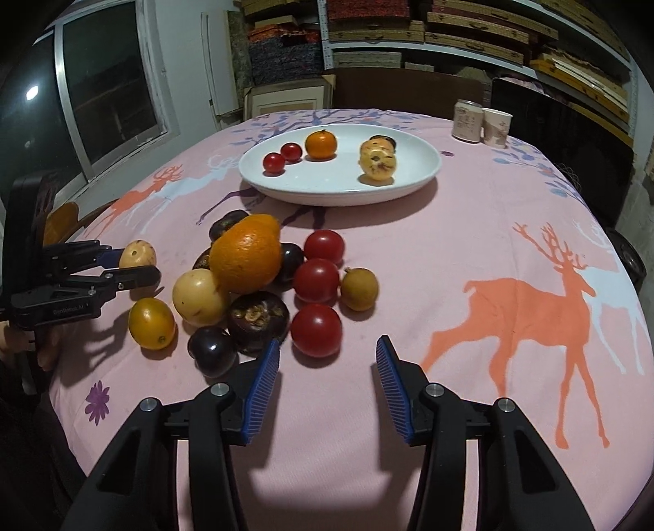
<question>If the camera were focused on the speckled yellow fruit near 153,327, would switching to the paper cup mean focusing nearer?</question>
<answer>no</answer>
<question>To get the speckled yellow fruit near 153,327 sliding toward the paper cup, which side of it do I hit, left or right, camera view?</question>
<answer>left</answer>
<question>Picture this frame reflected across its vertical center line. On which side of the speckled yellow fruit near 153,327, right or left, does the red tomato near 316,329 land?</question>
<answer>left</answer>
<question>To widen the gap between the red tomato near 316,329 and the paper cup by moving only the red tomato near 316,329, should it be shoved left or right in the image?</question>
<answer>left</answer>
<question>For a time-of-flight sensor at the lens, would the speckled yellow fruit near 153,327 or the paper cup return its echo later? Answer the speckled yellow fruit near 153,327 or the paper cup.</question>
<answer>the paper cup</answer>
